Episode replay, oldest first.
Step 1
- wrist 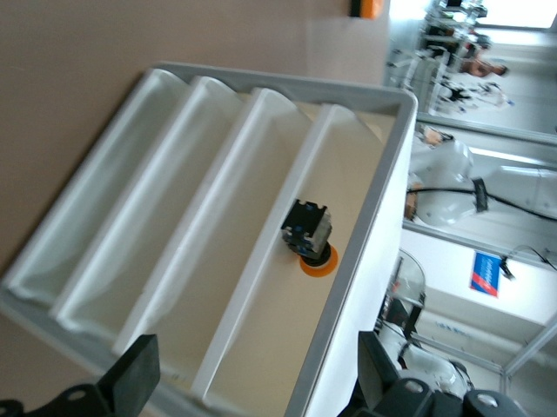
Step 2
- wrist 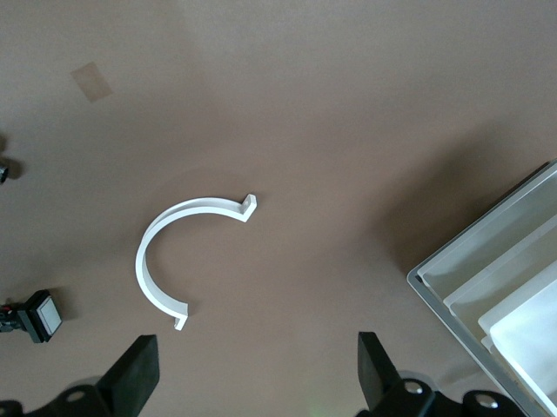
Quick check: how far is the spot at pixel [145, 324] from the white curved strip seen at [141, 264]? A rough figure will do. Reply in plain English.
The 3D distance between the spot at pixel [145, 324] and the white curved strip seen at [141, 264] comes to 0.10 m.

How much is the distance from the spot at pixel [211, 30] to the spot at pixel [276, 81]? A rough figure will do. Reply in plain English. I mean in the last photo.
The estimated distance from the spot at pixel [276, 81] to the spot at pixel [211, 30] is 0.08 m.

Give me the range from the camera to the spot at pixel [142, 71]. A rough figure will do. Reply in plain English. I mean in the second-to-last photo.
The spot at pixel [142, 71] lies at roughly 0.37 m from the camera.

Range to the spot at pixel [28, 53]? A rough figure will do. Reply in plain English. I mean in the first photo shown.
The camera is separated from the spot at pixel [28, 53] by 0.27 m.

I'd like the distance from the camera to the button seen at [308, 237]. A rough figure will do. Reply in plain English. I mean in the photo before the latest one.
In camera coordinates, the button seen at [308, 237] has a depth of 0.26 m.

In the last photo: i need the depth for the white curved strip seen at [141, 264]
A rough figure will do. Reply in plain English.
Measured from the camera, the white curved strip seen at [141, 264] is 0.38 m away.

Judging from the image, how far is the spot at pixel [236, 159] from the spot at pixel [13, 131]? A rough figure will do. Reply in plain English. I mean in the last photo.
The distance separating the spot at pixel [236, 159] and the spot at pixel [13, 131] is roughly 0.21 m.

